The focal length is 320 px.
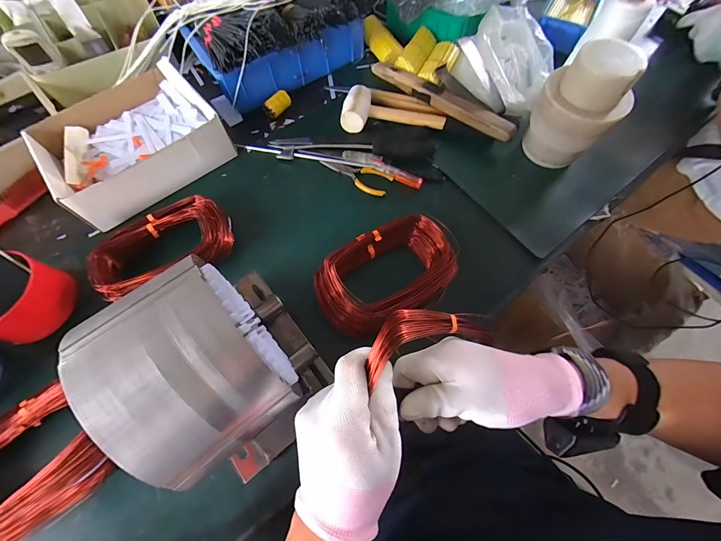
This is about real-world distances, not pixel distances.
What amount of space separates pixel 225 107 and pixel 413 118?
34.9cm

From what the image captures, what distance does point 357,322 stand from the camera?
389mm

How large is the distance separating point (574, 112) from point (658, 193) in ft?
1.738

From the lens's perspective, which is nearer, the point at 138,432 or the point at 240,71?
the point at 138,432

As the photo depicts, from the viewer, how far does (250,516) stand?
33.8cm

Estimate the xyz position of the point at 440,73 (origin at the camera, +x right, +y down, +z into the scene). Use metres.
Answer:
(0.142, -0.349, 0.560)

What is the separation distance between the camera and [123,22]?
0.587 metres

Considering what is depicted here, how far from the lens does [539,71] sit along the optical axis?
1.774ft

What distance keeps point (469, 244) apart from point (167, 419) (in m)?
0.419

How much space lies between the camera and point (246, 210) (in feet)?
1.573

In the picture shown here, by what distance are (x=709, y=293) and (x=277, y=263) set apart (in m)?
1.078

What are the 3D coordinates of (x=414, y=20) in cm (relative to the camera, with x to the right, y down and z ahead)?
(9.9, -46.1, 58.2)

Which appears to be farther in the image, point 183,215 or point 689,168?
point 689,168

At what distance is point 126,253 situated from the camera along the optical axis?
45.3cm

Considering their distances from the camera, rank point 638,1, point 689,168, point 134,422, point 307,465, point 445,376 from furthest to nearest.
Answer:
point 689,168 → point 638,1 → point 445,376 → point 307,465 → point 134,422

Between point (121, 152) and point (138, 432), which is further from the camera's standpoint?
point (121, 152)

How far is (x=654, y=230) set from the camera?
32.54 inches

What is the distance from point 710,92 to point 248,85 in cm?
80.4

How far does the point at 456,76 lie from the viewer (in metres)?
0.566

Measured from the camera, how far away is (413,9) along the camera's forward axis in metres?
0.568

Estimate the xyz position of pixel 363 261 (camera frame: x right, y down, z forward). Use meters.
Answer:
(0.004, -0.013, 0.439)

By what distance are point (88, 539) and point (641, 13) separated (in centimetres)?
90.6

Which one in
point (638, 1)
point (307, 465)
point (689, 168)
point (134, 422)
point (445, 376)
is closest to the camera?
point (134, 422)
